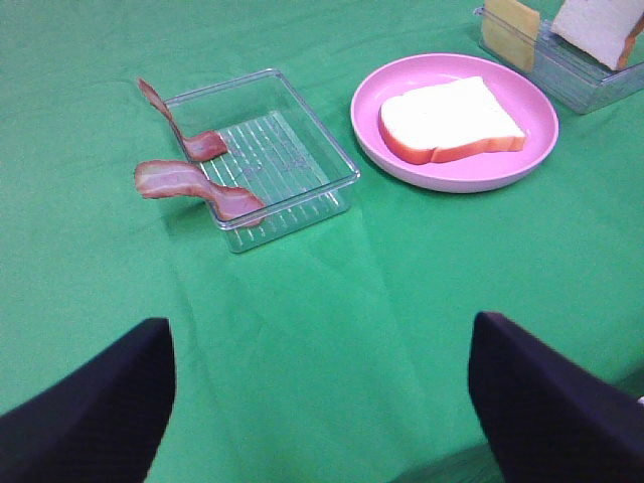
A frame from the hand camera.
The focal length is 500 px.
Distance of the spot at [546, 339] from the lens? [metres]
approx. 0.384 metres
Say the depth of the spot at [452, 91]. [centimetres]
approx. 54.7 centimetres
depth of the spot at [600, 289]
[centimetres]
approx. 41.2 centimetres
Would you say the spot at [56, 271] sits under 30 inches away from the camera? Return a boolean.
true
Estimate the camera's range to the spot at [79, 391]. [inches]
approx. 3.3 inches
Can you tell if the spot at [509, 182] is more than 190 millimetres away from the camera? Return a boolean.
true
